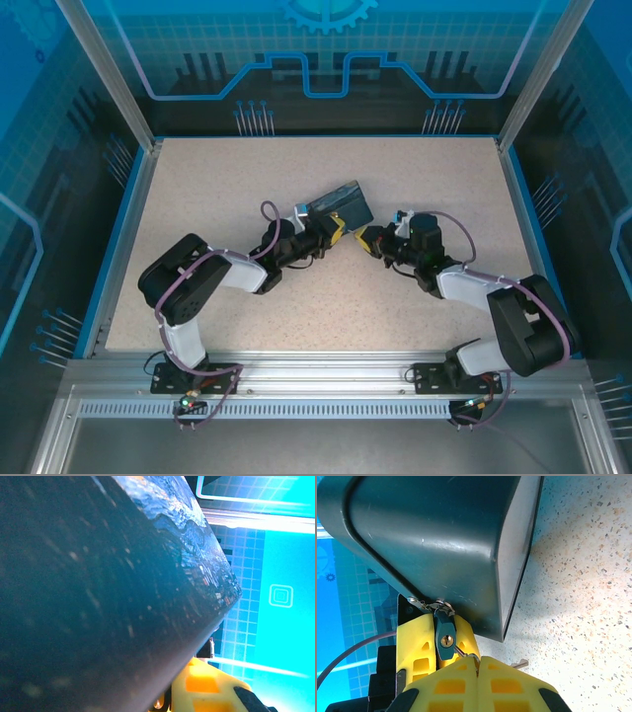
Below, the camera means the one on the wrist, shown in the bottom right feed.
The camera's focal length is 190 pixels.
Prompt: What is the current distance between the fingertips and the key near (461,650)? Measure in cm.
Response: 3.8

